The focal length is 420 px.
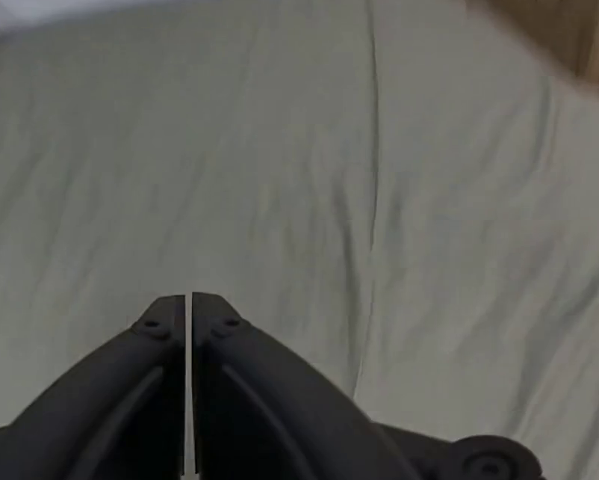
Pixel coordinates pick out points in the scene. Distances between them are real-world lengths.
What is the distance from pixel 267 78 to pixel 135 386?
2.097ft

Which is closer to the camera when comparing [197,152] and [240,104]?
[197,152]

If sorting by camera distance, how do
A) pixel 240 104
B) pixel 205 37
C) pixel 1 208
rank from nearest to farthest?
pixel 1 208, pixel 240 104, pixel 205 37

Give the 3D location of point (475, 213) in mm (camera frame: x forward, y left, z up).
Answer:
(477, -205, 21)

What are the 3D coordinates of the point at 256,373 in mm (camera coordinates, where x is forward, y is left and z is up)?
(82, 7, -26)

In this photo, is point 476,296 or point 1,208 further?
point 1,208

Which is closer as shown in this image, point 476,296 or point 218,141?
point 476,296

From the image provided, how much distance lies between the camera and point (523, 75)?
63.7 centimetres

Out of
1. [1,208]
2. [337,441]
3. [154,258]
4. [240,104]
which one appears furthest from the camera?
[240,104]

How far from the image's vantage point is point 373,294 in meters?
0.421

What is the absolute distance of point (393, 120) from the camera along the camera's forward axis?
0.574 metres

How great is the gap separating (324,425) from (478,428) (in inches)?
13.37

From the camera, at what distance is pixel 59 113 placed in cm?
61.7

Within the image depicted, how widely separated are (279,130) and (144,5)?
2.123ft

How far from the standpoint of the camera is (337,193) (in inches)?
19.69

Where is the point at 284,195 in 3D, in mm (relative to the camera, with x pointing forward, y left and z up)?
(499, 17, 52)

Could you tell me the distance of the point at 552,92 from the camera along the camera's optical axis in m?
0.608

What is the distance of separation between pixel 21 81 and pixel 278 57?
546 millimetres

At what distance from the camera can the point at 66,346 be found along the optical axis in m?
0.376

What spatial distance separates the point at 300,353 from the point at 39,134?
0.537 meters

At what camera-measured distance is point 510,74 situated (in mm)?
639

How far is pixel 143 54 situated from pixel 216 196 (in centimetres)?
43.2

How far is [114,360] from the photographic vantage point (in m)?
0.081
